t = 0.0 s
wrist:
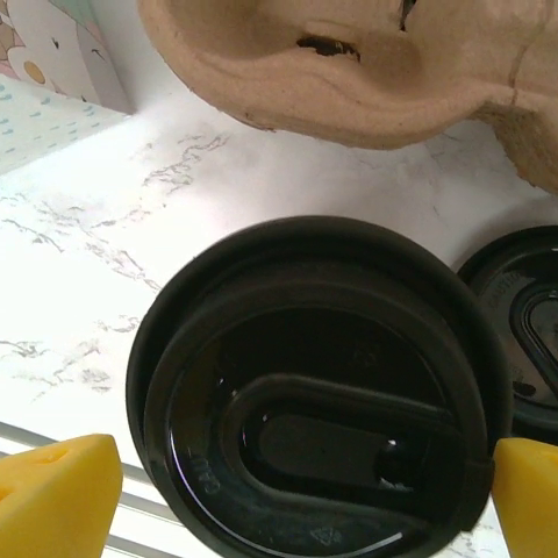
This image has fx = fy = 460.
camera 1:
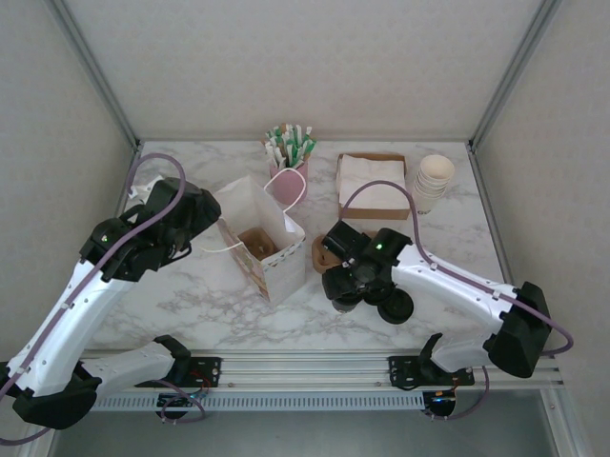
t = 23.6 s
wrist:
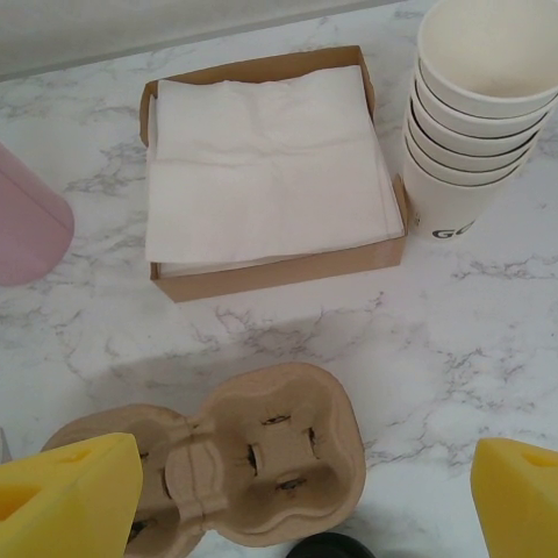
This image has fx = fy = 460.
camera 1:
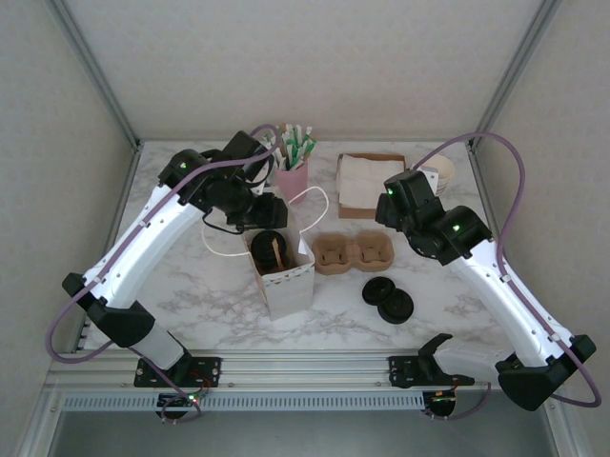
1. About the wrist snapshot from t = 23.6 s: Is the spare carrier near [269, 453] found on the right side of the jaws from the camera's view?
no
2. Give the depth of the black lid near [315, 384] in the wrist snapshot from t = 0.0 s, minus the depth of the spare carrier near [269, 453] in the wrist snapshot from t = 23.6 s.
-9.3 inches
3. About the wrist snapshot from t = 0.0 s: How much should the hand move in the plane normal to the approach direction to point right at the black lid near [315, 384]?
right: 0.1 inches, up: 0.6 inches
